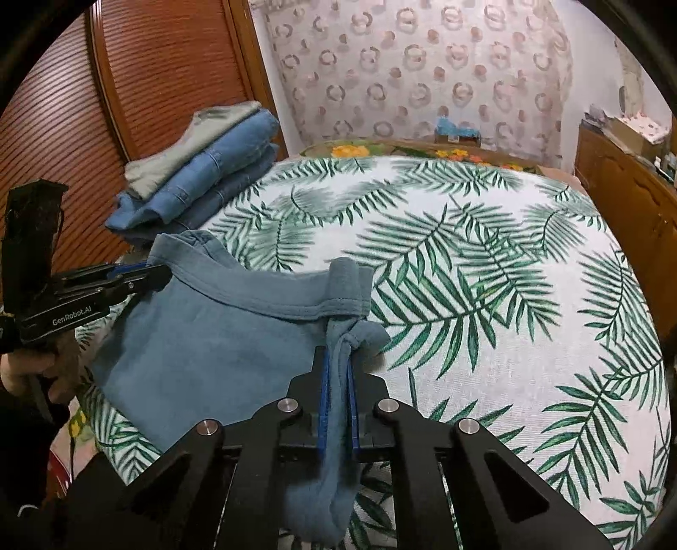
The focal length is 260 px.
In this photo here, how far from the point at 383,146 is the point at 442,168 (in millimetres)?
1087

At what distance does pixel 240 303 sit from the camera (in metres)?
0.16

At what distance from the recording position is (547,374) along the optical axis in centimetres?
11.1

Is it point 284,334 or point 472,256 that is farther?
point 472,256

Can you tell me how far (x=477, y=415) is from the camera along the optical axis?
0.358 feet

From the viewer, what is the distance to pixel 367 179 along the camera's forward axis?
0.31m

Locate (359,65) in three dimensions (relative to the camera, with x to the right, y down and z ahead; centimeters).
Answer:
(17.6, -167.0, 143.9)

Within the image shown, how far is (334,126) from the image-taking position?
1.92 meters

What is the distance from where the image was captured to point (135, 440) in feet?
0.38

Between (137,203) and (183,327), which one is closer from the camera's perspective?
(183,327)

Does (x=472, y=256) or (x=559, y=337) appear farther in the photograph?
(x=472, y=256)

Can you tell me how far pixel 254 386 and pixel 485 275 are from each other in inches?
6.80

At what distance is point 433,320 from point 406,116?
2.06m

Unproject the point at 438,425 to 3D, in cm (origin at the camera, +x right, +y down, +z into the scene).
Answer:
(3.1, 4.1, 6.7)

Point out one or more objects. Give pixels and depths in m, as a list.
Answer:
- blue pants [203, 339]: 0.151 m

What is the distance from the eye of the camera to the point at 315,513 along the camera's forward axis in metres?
0.08

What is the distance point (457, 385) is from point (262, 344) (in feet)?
0.36

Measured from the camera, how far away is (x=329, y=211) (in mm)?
269
